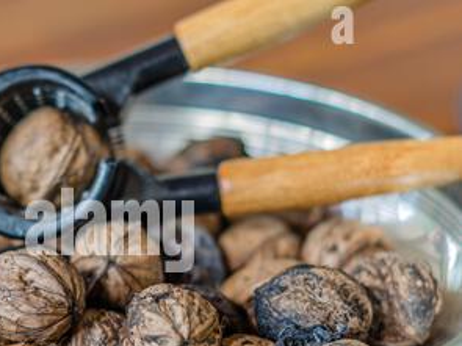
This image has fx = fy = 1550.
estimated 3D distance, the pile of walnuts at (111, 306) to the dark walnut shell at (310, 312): 0.08 meters.
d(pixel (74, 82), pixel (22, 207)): 0.05 meters.
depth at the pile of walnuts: 0.57 meters.
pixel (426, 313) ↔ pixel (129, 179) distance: 0.12 meters.
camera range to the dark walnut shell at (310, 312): 0.54 meters.
